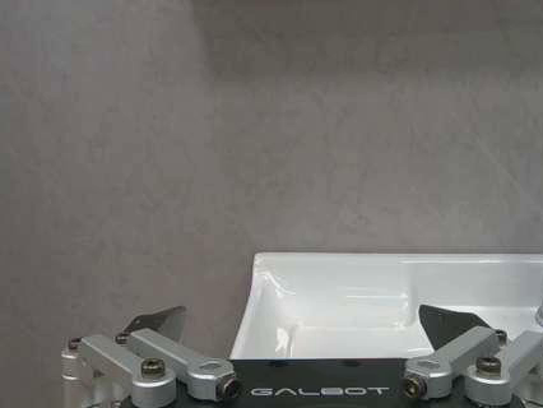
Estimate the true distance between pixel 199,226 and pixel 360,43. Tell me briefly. Roughly 0.324 m in a straight line.
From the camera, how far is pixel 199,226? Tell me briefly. Depth: 0.705 m.
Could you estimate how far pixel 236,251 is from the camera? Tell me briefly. 0.712 m, roughly.
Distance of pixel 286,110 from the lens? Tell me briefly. About 0.645 m from the camera.
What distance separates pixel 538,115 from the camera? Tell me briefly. 0.618 m from the camera.
